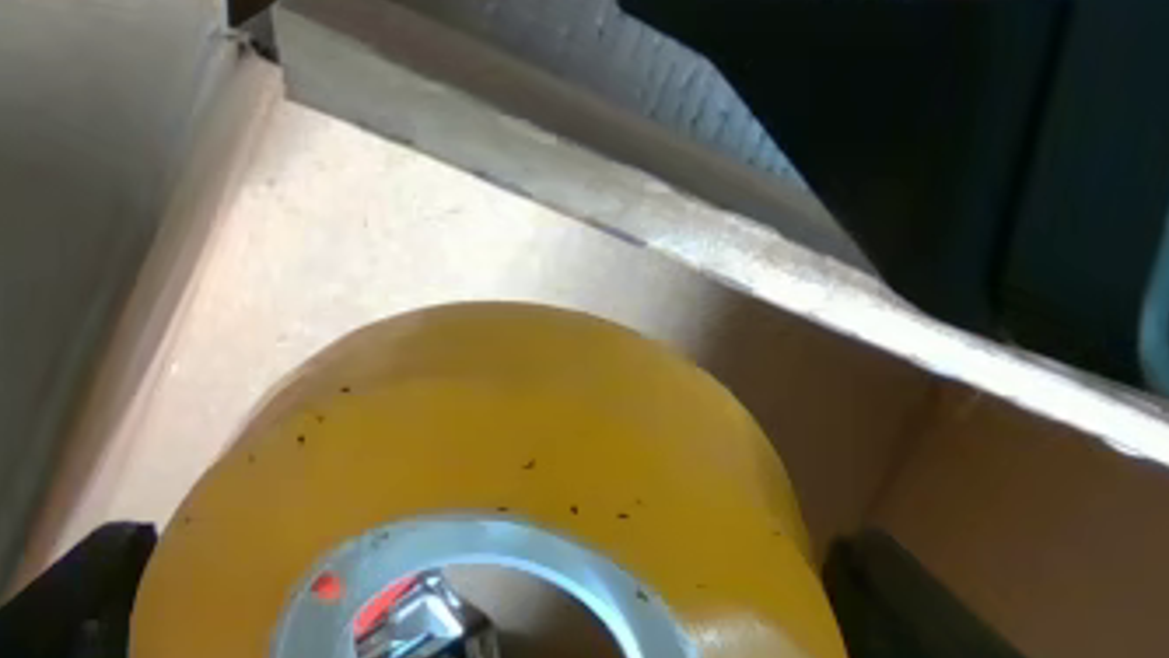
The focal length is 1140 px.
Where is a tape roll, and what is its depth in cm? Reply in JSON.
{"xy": [491, 432], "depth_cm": 7.6}
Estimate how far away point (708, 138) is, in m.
0.193
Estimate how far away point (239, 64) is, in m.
0.086
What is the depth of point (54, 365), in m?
0.088
